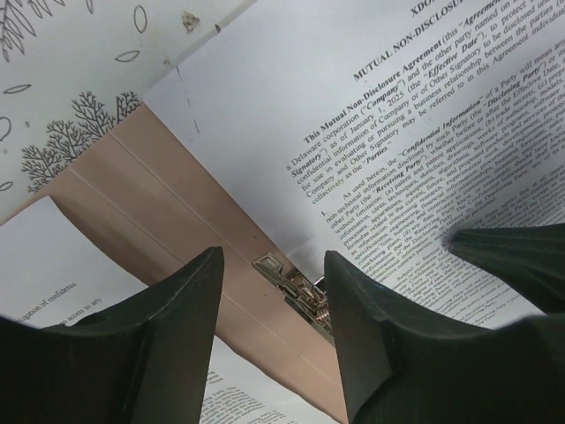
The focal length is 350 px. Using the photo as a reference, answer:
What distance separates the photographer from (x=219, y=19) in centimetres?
11.4

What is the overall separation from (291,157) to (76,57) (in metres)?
0.084

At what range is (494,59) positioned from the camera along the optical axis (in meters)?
0.144

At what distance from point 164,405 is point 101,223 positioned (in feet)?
0.295

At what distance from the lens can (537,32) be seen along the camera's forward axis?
0.467ft

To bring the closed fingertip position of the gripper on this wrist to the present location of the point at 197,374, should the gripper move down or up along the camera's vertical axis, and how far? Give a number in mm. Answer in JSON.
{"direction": "down", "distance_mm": 29}

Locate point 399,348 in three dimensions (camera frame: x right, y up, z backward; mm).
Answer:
(21, -23, -59)

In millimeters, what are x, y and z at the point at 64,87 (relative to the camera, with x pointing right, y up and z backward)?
(-70, 42, -114)

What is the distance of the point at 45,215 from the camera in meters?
0.134

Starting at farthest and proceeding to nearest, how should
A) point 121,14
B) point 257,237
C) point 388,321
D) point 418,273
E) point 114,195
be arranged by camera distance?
point 418,273 > point 257,237 > point 114,195 > point 121,14 > point 388,321

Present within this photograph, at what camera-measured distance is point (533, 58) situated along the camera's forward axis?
148mm

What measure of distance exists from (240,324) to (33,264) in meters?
0.102

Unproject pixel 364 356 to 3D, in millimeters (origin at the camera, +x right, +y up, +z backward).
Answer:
(21, -33, -81)

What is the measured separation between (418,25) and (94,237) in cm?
15.3

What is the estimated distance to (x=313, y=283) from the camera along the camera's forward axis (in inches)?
7.30

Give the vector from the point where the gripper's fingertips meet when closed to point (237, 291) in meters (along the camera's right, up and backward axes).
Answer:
(-0.018, -0.020, -0.027)

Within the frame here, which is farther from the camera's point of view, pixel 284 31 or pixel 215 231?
pixel 215 231

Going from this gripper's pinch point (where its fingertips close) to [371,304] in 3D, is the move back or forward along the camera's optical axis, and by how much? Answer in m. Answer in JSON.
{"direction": "back", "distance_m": 0.064}

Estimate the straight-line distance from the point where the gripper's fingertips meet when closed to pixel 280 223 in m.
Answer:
0.019

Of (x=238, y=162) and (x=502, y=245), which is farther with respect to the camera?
(x=502, y=245)

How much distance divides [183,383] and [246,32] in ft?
0.362

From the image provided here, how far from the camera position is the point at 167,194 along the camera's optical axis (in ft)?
0.463

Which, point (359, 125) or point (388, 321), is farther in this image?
point (359, 125)

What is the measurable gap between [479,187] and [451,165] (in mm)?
25

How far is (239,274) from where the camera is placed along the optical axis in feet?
0.560

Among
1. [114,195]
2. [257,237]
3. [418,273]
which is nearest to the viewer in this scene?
[114,195]

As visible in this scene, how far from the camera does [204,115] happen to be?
0.129 m
